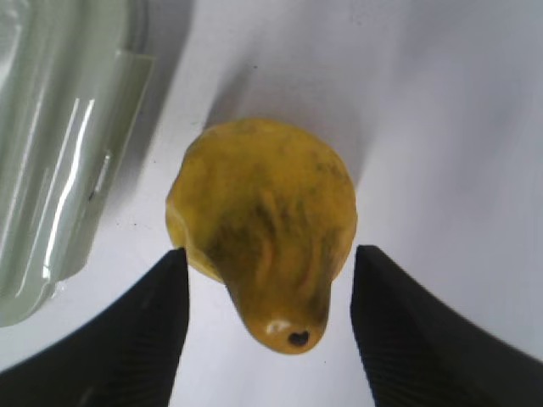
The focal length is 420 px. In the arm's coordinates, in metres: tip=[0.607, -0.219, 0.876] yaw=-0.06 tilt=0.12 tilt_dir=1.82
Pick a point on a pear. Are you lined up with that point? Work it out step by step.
Pear: at (264, 230)
Going straight down, the gripper lands at: (269, 275)
Error right in the image ~ -0.002 m
Error up in the image ~ 0.010 m
Image right, in the arm's axes = (cos(yaw), sin(yaw)) = (cos(-0.06), sin(-0.06)) = (0.998, -0.060)
Image up, in the arm's axes = (-sin(yaw), cos(yaw)) = (0.060, 0.998)
Move = error right * image right + error up * image up = -0.002 * (0.998, -0.060) + 0.010 * (0.060, 0.998) = (-0.001, 0.010) m
New position = tip + move = (0.607, -0.219) + (-0.001, 0.010) = (0.606, -0.209) m
Distance to move = sqrt((-0.001)**2 + 0.010**2) = 0.010 m
Lined up (within 0.02 m)? 0.010 < 0.02, so yes
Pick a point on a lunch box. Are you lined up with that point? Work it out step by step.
Lunch box: at (59, 127)
Going straight down, the gripper lands at: (269, 275)
Error right in the image ~ -0.063 m
Error up in the image ~ 0.039 m
Image right, in the arm's axes = (cos(yaw), sin(yaw)) = (cos(-0.06), sin(-0.06)) = (0.998, -0.060)
Image up, in the arm's axes = (-sin(yaw), cos(yaw)) = (0.060, 0.998)
Move = error right * image right + error up * image up = -0.063 * (0.998, -0.060) + 0.039 * (0.060, 0.998) = (-0.061, 0.043) m
New position = tip + move = (0.607, -0.219) + (-0.061, 0.043) = (0.546, -0.176) m
Distance to move = sqrt((-0.061)**2 + 0.043**2) = 0.075 m
Lined up (within 0.02 m)? 0.075 >= 0.02, so no
